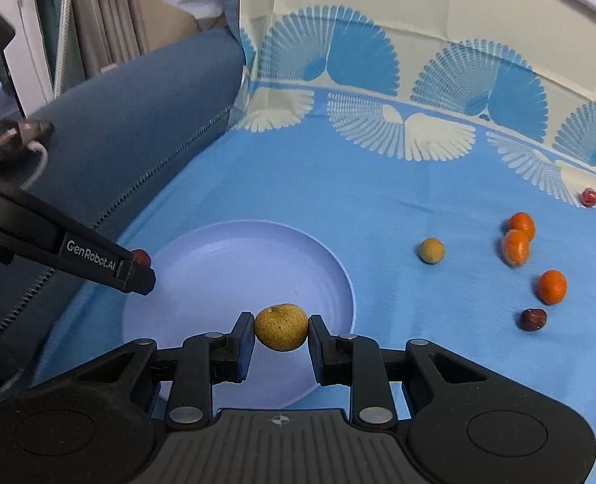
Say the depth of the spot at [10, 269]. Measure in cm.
20.6 centimeters
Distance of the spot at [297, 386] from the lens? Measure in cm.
21.9 centimeters
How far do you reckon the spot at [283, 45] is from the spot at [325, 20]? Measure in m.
0.093 meters
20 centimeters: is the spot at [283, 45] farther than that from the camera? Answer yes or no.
yes
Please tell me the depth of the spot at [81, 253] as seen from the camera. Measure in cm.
10.0 centimeters
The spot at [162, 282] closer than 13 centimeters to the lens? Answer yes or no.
no
